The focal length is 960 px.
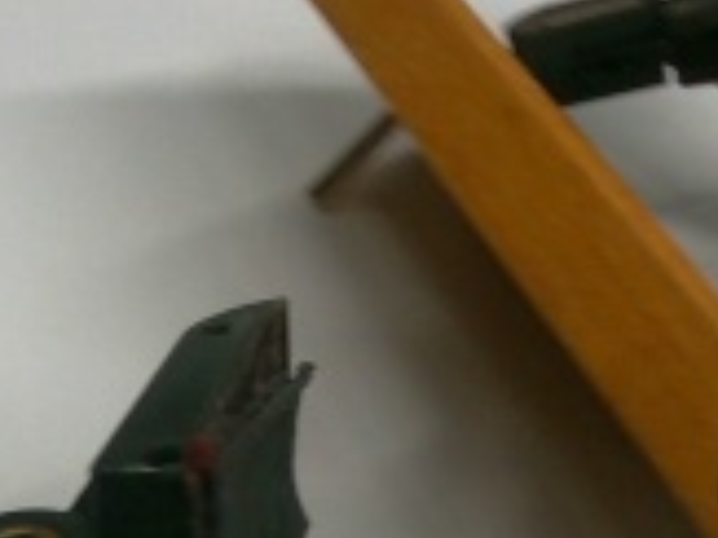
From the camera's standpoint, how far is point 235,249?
231 mm

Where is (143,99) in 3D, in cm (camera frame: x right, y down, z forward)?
(-5.6, -4.3, 25.7)

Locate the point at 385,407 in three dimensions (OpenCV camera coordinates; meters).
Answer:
(0.006, 0.031, 0.212)

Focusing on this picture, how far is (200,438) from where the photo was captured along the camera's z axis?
0.08 meters

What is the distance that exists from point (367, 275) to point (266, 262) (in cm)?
2.5

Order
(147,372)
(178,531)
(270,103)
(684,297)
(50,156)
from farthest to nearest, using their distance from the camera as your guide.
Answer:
(270,103)
(50,156)
(147,372)
(684,297)
(178,531)

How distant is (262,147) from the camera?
0.26 m

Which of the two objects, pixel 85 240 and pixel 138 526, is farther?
pixel 85 240

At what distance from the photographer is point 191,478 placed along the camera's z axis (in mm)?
72

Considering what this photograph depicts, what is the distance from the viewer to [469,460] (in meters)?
0.21

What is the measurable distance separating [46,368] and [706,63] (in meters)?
0.17

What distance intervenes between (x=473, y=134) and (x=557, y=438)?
0.09 m

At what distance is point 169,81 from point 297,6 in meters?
0.06

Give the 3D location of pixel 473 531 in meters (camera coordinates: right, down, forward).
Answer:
(0.024, 0.055, 0.197)

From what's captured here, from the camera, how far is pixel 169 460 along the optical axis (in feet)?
0.24

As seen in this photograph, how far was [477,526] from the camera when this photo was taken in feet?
0.65

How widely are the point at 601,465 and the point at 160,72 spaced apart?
15.5 centimetres

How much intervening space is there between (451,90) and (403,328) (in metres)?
0.08

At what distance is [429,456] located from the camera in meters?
0.21

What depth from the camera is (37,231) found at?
0.22 m

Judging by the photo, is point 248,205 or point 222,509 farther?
point 248,205

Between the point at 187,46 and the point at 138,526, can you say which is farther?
the point at 187,46

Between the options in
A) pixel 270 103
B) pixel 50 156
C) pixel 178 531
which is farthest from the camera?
pixel 270 103
